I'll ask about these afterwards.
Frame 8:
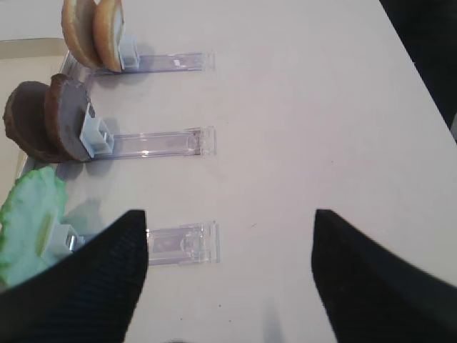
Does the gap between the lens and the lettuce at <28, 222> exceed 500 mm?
No

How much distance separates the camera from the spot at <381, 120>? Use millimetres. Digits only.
425

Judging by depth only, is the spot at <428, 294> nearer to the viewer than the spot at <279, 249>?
Yes

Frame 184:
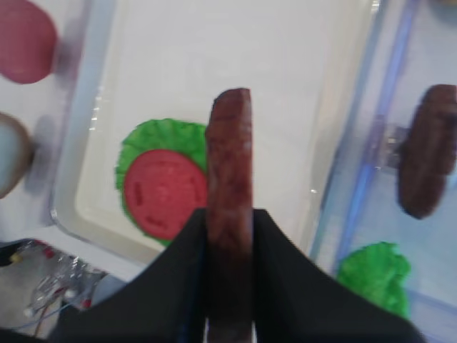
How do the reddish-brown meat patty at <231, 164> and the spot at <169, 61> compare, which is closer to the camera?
reddish-brown meat patty at <231, 164>

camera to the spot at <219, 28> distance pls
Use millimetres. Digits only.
321

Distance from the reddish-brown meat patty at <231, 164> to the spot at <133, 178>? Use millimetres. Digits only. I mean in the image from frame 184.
241

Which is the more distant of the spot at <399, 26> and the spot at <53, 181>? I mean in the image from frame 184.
spot at <53, 181>

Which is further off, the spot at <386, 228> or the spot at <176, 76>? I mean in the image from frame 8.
spot at <176, 76>

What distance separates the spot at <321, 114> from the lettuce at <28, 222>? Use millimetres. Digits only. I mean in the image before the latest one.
330

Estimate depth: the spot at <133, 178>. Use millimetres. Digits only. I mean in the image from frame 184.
317

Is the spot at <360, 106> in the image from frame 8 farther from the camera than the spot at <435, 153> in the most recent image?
Yes

